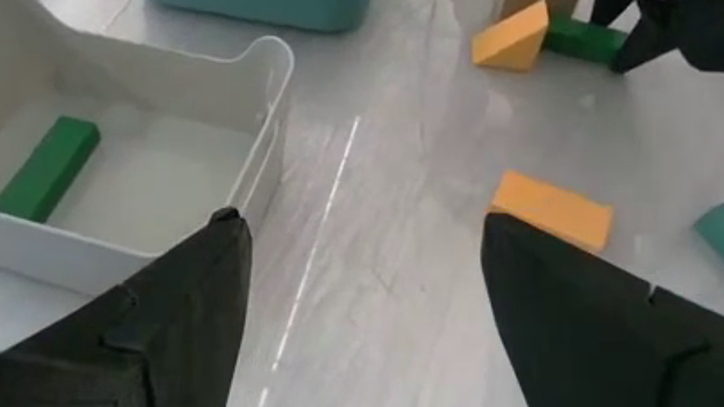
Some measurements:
1. Which arrow key, right or left, moves a cursor on this image from the orange block near (552,208) toward the green bar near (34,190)?
A) right
B) left
B
2. Which border of the image, left or right, is farther from the green bar?
A) right
B) left
A
3. Would the orange block near (552,208) appear on the right or left if this photo were shown unmirrored?
A) left
B) right
B
